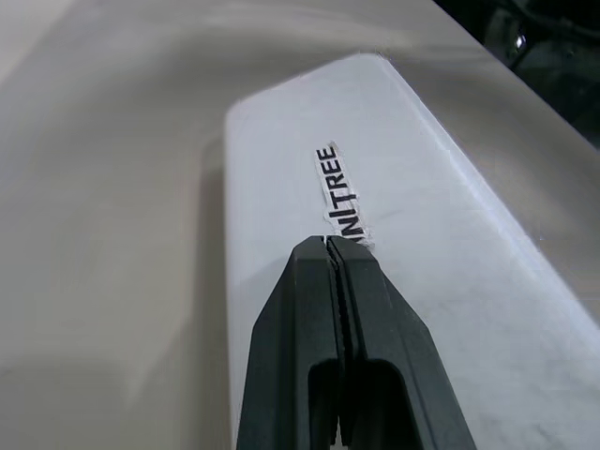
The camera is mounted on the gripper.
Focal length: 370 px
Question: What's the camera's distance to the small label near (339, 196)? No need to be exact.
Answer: 0.12 metres

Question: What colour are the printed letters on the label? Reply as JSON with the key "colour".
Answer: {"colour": "black"}

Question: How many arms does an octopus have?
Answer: An octopus has eight arms.

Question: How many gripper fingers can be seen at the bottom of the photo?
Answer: There are two gripper fingers.

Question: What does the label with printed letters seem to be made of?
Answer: It seems to be made of paper.

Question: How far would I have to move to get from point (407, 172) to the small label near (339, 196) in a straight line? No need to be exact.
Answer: 0.02 metres

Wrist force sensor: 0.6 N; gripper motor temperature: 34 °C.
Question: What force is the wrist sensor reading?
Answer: The wrist force sensor reads 0.6 N.

